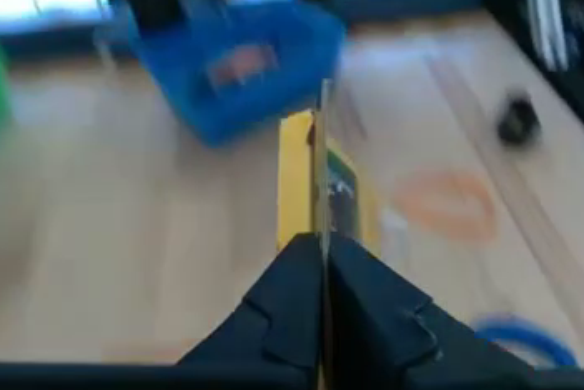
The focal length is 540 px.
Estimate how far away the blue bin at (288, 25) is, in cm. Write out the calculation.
Physical span ≈ 16.1 cm
Edge pixels: (167, 97), (336, 18)
Span in pixels = √((336 - 167)² + (97 - 18)²) = 187 px
Distance = focal length · physical span / span in pixels = 540 · 16.1 / 187 = 46.5 cm
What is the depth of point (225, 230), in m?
0.375
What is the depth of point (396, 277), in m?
0.084
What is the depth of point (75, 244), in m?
0.377
